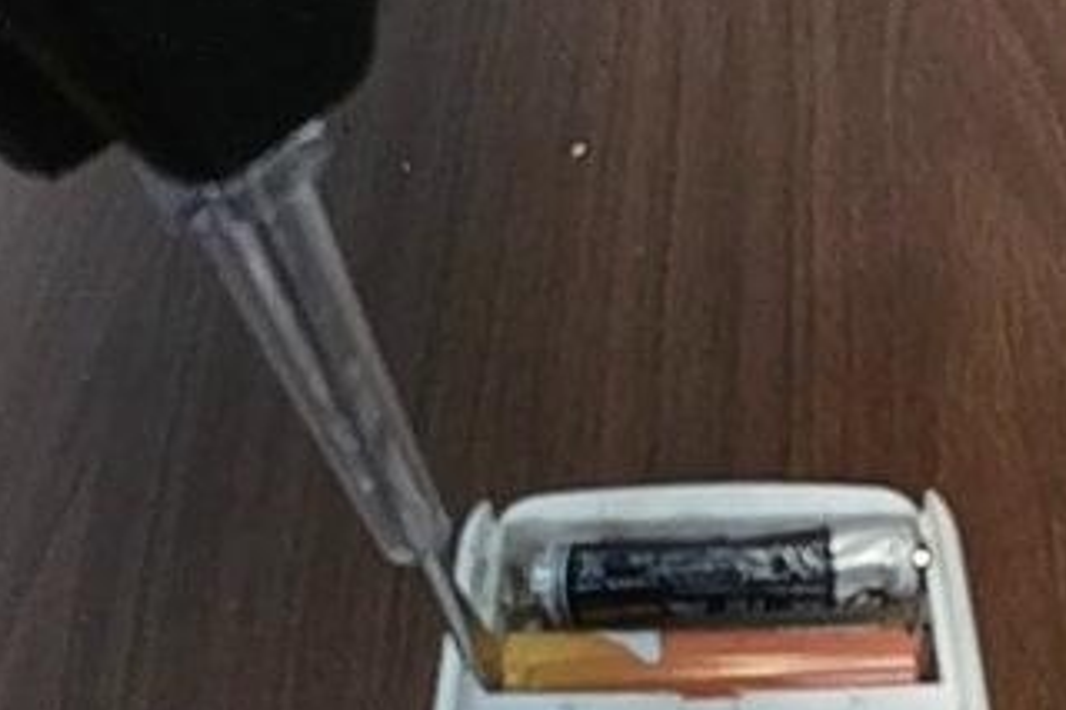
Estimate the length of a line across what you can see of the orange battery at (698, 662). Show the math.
True size ≈ 4.2 cm
Endpoints: (501, 664), (920, 660)
Size in pixels = √((920 - 501)² + (664 - 660)²) = 419 px
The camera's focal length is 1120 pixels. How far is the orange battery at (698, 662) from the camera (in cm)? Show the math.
Distance from the camera = focal length × true size / size in pixels = 1120 × 4.2 / 419 = 11.2 cm
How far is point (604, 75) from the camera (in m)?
0.203
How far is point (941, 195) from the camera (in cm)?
15.6
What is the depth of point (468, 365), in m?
0.178
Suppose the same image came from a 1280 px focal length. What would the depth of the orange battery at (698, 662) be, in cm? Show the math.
Distance from the camera = focal length × true size / size in pixels = 1280 × 4.2 / 419 = 12.8 cm
